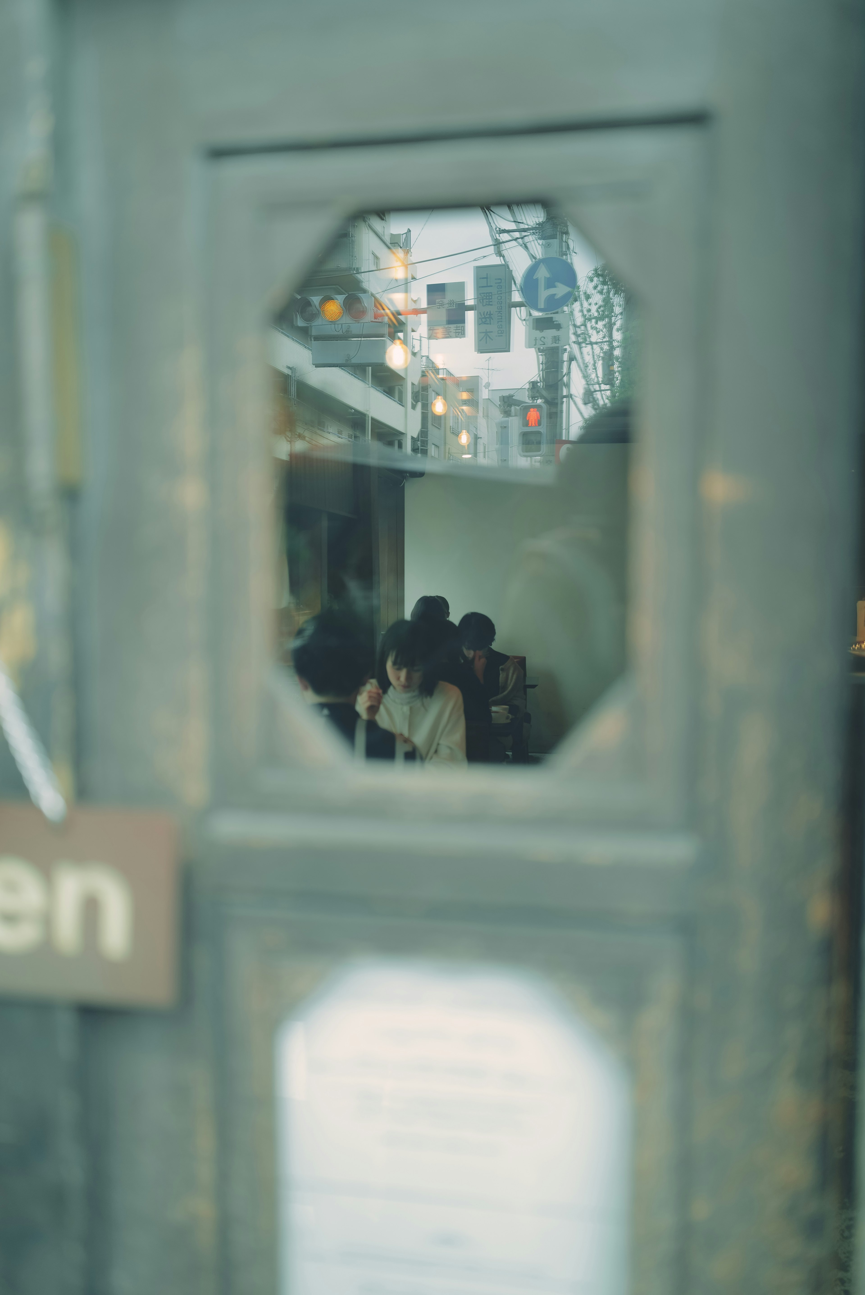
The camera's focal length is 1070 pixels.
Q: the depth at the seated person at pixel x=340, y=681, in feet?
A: 13.0ft
